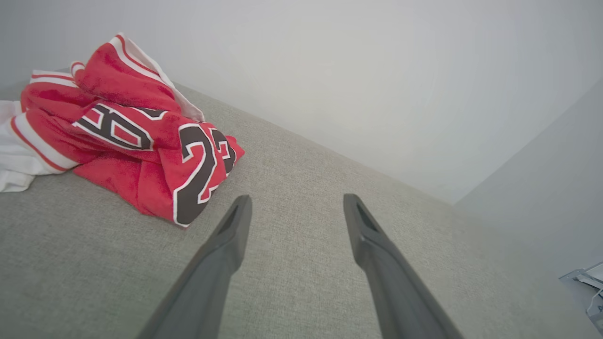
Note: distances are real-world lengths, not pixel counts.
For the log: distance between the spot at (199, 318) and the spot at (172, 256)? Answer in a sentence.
A string stretched from the spot at (199, 318) to the spot at (172, 256) would measure 151 mm.
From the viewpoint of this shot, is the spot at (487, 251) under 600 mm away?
yep
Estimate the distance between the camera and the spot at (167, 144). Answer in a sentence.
The range from the camera to the spot at (167, 144) is 183 mm.
